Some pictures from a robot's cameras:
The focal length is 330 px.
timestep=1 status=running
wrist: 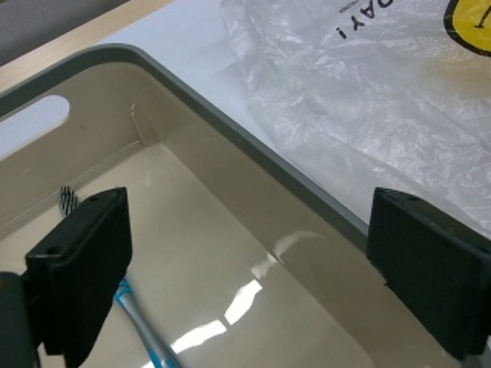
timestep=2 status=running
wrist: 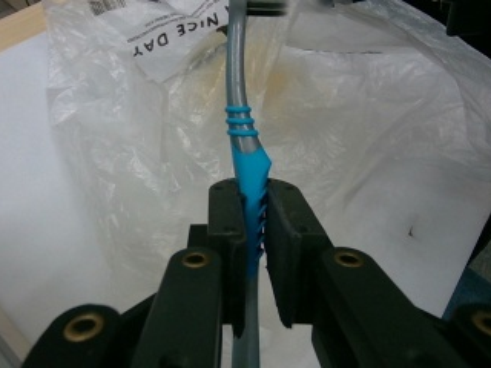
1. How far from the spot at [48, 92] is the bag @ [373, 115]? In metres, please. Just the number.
0.342
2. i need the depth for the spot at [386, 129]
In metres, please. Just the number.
0.351
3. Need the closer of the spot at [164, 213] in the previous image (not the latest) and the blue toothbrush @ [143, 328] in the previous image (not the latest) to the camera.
blue toothbrush @ [143, 328] in the previous image (not the latest)
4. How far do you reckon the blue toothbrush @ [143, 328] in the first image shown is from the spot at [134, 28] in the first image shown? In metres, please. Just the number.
0.344
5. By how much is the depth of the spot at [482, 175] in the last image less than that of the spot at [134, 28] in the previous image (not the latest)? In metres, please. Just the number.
0.058
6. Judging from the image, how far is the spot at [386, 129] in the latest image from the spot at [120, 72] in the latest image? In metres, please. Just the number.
0.282
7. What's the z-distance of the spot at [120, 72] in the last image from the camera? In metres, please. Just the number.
0.340
